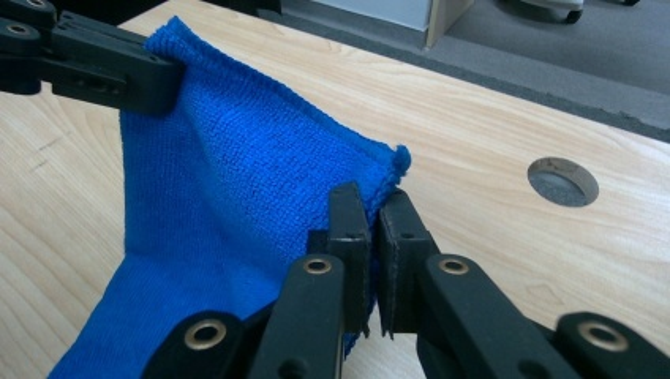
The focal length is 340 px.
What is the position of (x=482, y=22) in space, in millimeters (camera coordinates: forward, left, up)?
(1524, -663, 743)

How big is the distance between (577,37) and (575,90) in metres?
0.38

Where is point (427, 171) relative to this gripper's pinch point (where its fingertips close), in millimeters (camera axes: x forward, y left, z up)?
(163, -66, 21)

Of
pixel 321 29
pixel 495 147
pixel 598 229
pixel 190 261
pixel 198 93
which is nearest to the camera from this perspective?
pixel 198 93

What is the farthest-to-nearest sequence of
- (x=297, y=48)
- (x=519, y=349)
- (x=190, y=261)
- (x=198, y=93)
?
1. (x=297, y=48)
2. (x=190, y=261)
3. (x=198, y=93)
4. (x=519, y=349)

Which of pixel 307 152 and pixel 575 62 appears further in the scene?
pixel 575 62

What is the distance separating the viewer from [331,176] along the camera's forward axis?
104 millimetres

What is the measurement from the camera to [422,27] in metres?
1.38

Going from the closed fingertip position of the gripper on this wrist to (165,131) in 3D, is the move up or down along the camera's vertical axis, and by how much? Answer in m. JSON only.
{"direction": "up", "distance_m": 0.030}

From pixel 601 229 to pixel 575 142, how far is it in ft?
0.28

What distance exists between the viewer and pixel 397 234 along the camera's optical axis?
78mm

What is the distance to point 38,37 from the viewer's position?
108 mm

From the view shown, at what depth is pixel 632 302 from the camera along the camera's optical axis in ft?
0.67

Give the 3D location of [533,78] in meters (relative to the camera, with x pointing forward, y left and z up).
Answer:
(1.262, -0.736, 0.411)

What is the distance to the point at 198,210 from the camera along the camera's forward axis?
14.5 cm

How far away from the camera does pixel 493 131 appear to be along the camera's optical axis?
0.30 m

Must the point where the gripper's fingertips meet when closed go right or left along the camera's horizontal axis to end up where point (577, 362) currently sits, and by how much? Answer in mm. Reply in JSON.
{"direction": "right", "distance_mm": 27}

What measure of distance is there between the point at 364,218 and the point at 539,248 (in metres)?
0.20

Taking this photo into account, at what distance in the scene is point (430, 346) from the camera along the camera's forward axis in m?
0.07

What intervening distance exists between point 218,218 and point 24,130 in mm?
338

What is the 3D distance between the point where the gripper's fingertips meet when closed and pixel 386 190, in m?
0.02

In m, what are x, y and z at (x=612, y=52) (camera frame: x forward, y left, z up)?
(1.323, -1.079, 0.529)

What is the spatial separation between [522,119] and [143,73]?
0.30 m

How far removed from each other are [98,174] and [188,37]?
22.8 cm

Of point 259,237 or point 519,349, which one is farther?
point 259,237

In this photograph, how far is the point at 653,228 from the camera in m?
0.23

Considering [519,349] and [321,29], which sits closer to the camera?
[519,349]
